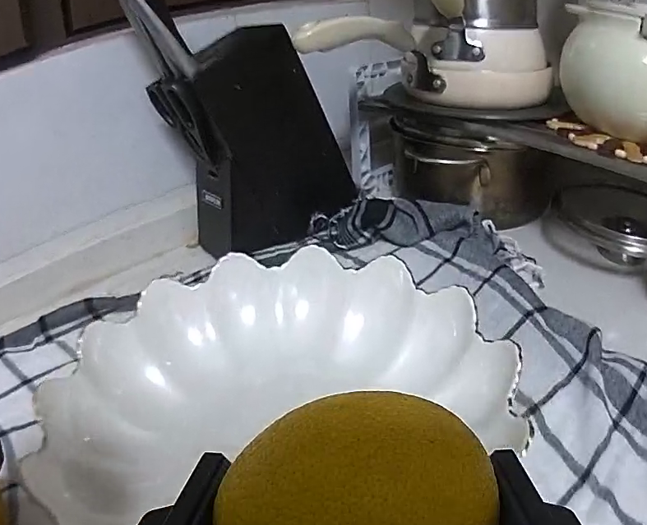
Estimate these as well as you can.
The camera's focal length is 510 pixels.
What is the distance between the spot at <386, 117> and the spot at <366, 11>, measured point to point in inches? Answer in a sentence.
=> The spot at <386, 117> and the spot at <366, 11> sit about 6.5 inches from each other.
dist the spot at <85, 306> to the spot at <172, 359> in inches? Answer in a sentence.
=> The distance separating the spot at <85, 306> and the spot at <172, 359> is roughly 6.1 inches.
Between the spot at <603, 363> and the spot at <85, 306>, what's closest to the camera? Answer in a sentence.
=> Between the spot at <603, 363> and the spot at <85, 306>, the lens is nearest to the spot at <603, 363>.
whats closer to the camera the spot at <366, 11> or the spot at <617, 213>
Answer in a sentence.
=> Of the spot at <366, 11> and the spot at <617, 213>, the one in front from the camera's view is the spot at <617, 213>.
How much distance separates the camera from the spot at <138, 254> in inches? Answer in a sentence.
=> The estimated depth of the spot at <138, 254> from the camera is 21.5 inches.
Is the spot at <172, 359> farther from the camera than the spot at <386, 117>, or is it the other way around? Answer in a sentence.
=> Measured from the camera, the farther of the spot at <172, 359> and the spot at <386, 117> is the spot at <386, 117>.
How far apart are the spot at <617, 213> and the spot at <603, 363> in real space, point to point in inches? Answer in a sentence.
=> The real-world distance between the spot at <617, 213> and the spot at <603, 363> is approximately 8.4 inches.
